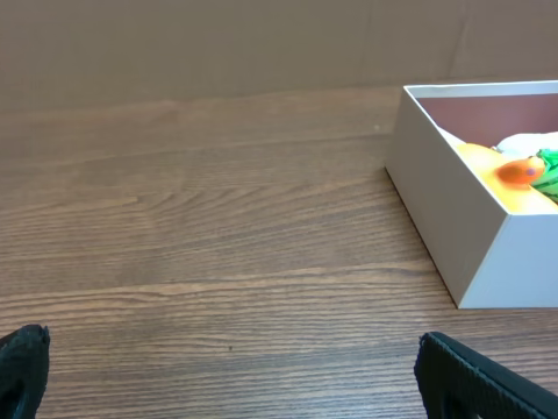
- Lateral offset direction of the box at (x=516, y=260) relative to the TCP: left or right?
- To center on the box, the arm must translate right.
- What forward distance along the tool axis separates the fingertips from the box? In millimeters, please. No need to be exact.
- Along the tool axis, the box sits beyond the tool tip by 133 mm.
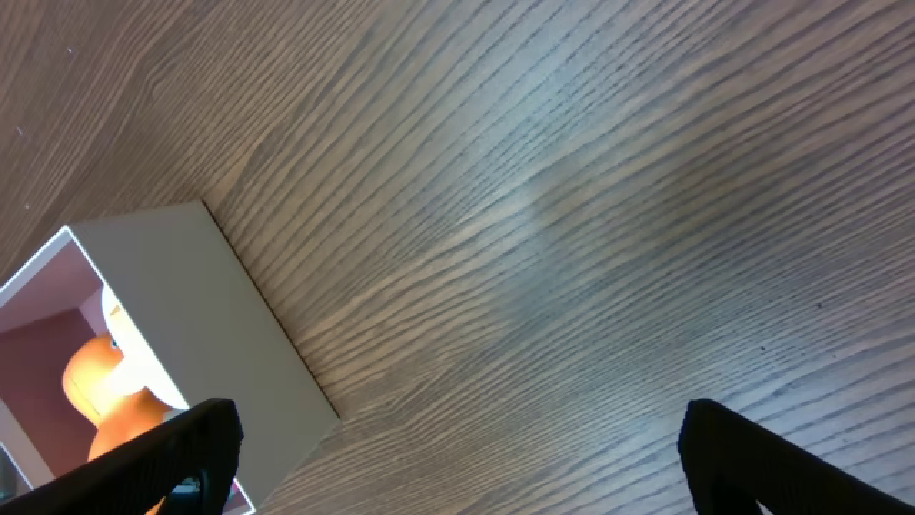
- Lateral offset direction of the box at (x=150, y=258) relative to the TCP: left or right?
- To center on the box, the arm must translate left.
- What forward distance along the tool axis separates the fingertips from the box? In millimeters, please. No need to be exact.
- Along the tool axis, the box sits beyond the tool tip by 176 mm.
